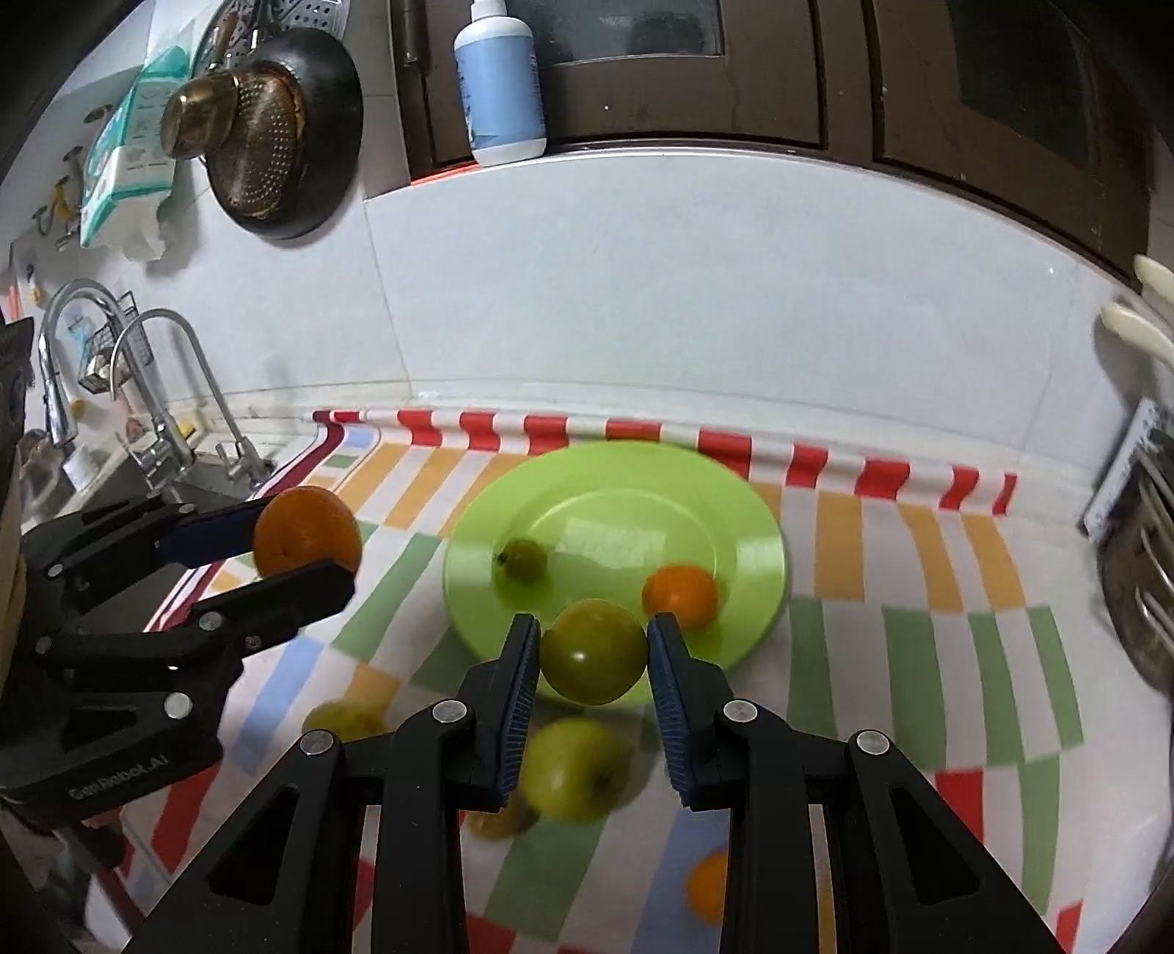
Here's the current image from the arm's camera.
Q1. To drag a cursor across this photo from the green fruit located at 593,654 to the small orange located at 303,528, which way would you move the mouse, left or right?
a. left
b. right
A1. a

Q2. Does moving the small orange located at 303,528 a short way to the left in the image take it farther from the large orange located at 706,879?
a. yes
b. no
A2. a

